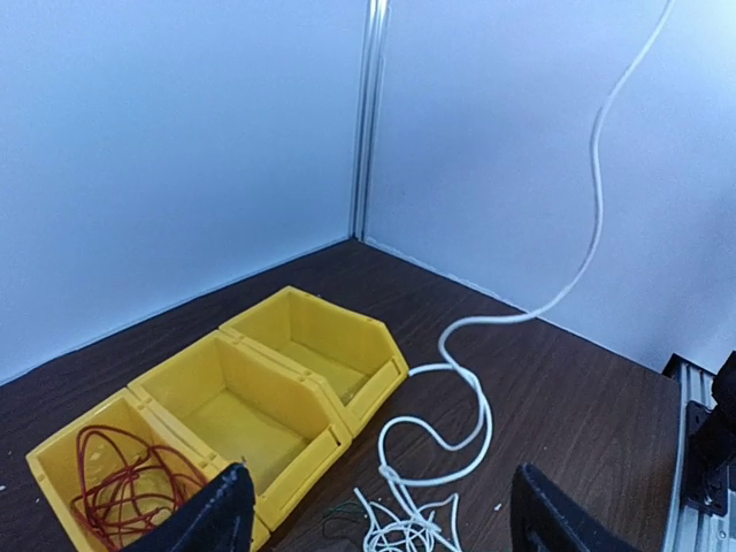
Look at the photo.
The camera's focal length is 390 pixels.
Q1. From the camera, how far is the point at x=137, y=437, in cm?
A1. 29.7

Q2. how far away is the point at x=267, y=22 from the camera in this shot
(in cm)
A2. 50.3

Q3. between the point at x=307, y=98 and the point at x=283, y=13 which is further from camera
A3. point at x=307, y=98

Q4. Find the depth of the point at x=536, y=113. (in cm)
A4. 55.4

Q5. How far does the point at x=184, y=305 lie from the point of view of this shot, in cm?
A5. 55.8

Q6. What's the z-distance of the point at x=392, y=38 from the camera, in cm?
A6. 65.8

